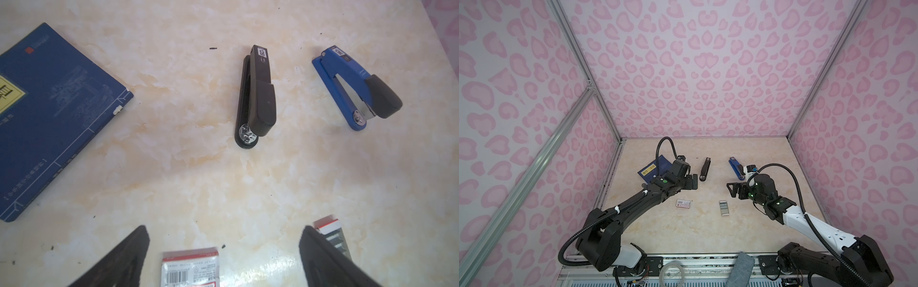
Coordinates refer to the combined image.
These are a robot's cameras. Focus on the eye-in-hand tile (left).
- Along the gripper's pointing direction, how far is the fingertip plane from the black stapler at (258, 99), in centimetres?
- about 13.5 centimetres
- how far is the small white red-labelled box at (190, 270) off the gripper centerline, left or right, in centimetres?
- left: 3.8 centimetres
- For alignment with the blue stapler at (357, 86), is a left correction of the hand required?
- no
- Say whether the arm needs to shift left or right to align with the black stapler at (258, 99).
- right
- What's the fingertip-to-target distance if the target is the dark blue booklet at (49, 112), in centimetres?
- about 24.9 centimetres
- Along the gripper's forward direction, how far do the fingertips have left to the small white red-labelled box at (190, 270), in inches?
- about 1.8 inches
